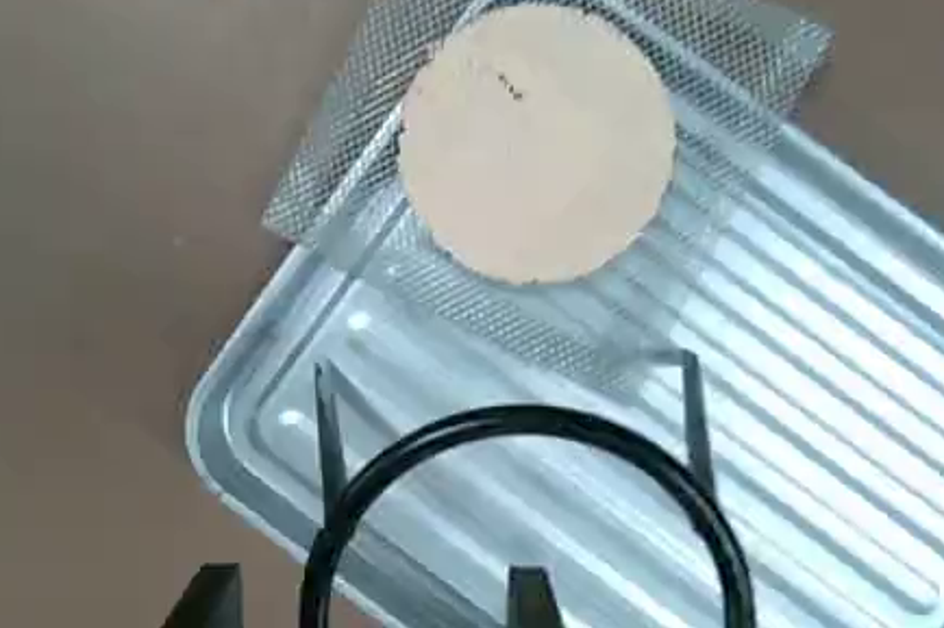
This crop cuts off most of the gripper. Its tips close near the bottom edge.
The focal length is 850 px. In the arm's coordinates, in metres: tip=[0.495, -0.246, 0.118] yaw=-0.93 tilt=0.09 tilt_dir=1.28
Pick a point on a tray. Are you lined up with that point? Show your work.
Tray: at (908, 418)
Going straight down, the gripper lands at: (423, 467)
Error right in the image ≈ 0.153 m
Error up in the image ≈ 0.017 m
Image right, in the arm's axes = (cos(yaw), sin(yaw)) = (cos(-0.93), sin(-0.93)) = (0.598, -0.802)
Image up, in the arm's axes = (-sin(yaw), cos(yaw)) = (0.802, 0.598)
Move = error right × image right + error up × image up = 0.153 × (0.598, -0.802) + 0.017 × (0.802, 0.598) = (0.105, -0.113) m
New position = tip + move = (0.495, -0.246) + (0.105, -0.113) = (0.600, -0.359) m
Length of the move = √(0.105² + (-0.113)²) = 0.154 m
Lined up (within 0.02 m)? 0.154 ≥ 0.02, so no
